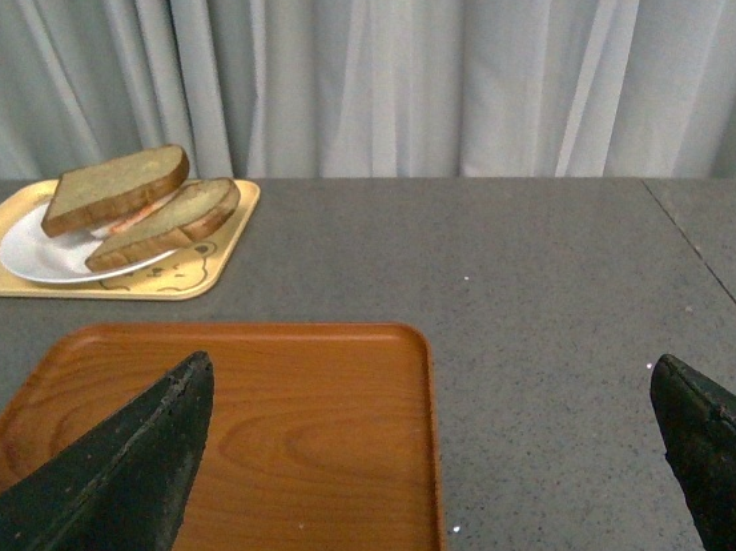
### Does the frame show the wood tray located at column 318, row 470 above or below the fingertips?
Below.

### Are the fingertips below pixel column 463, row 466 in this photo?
No.

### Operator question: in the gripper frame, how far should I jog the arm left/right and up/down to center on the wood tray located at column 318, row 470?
54 millimeters left, 225 millimeters down.

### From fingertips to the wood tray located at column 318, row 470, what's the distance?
~275 millimeters.

